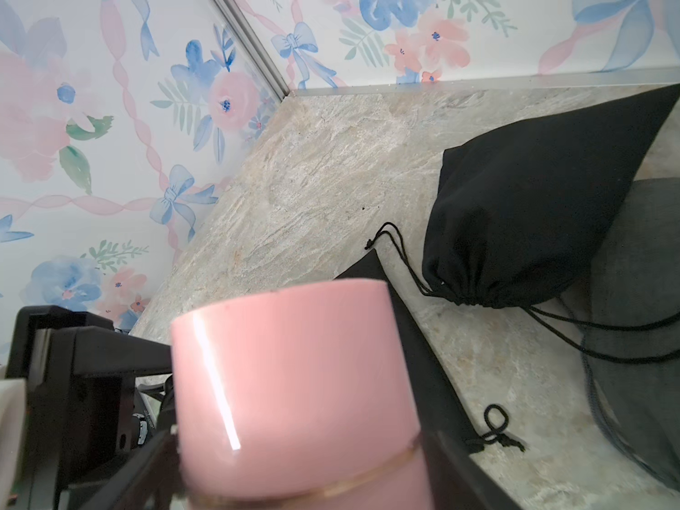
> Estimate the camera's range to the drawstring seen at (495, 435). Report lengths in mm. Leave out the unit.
301
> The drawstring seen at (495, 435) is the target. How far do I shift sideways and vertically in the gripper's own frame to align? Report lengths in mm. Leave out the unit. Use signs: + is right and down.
[186, 180]
